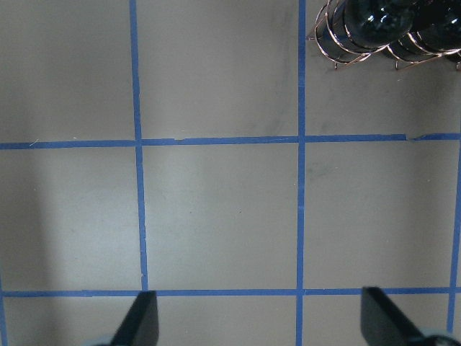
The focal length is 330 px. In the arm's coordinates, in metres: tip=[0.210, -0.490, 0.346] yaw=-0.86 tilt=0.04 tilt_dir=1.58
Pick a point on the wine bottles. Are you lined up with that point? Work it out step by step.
Wine bottles: at (378, 18)
Spot straight below the gripper: (248, 196)
Gap right in the image ≈ 0.122 m
Gap up in the image ≈ 0.191 m
Image right, in the arm's axes = (cos(yaw), sin(yaw)) = (cos(-0.86), sin(-0.86)) = (0.652, -0.758)
Image up, in the arm's axes = (-sin(yaw), cos(yaw)) = (0.758, 0.652)
Move = gap right * image right + gap up * image up = 0.122 * (0.652, -0.758) + 0.191 * (0.758, 0.652) = (0.224, 0.032) m
New position = tip + move = (0.210, -0.490) + (0.224, 0.032) = (0.434, -0.458) m
Length of the move = sqrt(0.224^2 + 0.032^2) = 0.226 m
Lined up (within 0.02 m)? 0.226 >= 0.02, so no
